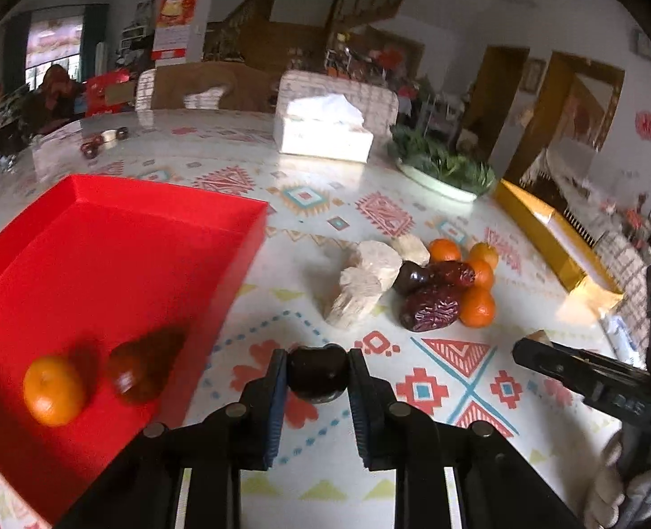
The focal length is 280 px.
Between the red tray at (109, 257) and the dark glossy fruit at (317, 380), the distance is 7.2 inches.
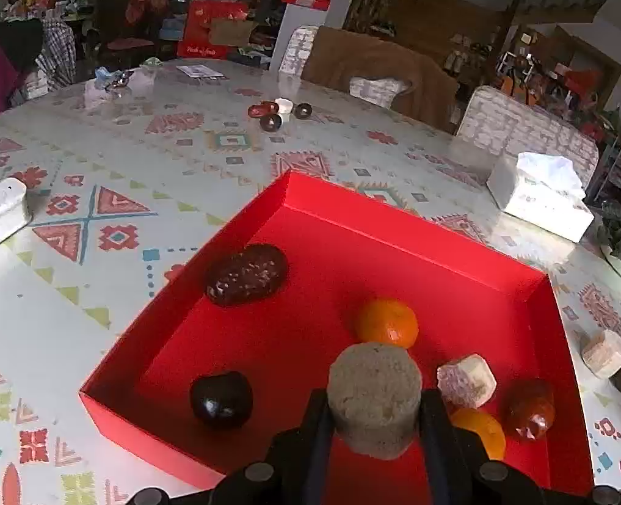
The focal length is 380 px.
Between the spot at pixel (503, 28) and the beige cylindrical cake at (375, 378), the distance is 148.8 inches.
